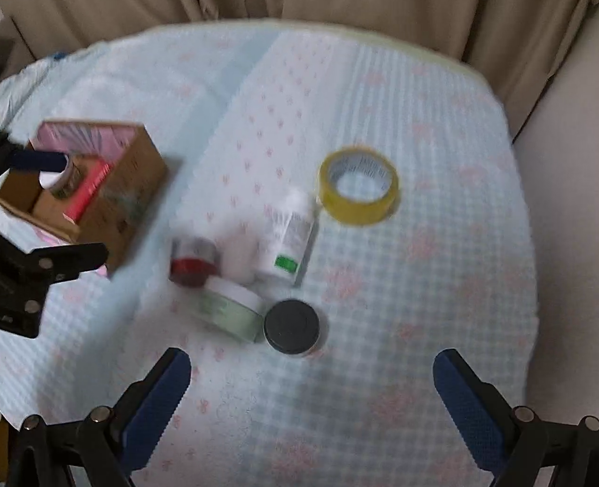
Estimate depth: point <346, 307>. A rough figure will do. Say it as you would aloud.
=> Thirty-one centimetres.
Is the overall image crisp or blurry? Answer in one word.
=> Blurry
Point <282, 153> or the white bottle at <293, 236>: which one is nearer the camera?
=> The white bottle at <293, 236>.
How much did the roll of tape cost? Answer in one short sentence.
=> I can't tell its price from the photo.
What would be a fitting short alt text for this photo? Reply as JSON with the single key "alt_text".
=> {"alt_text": "Robot grippers over a patterned fabric surface with small containers, a roll of tape and an open cardboard box"}
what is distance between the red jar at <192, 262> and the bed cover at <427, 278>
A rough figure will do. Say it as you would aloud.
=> Twenty-seven centimetres.
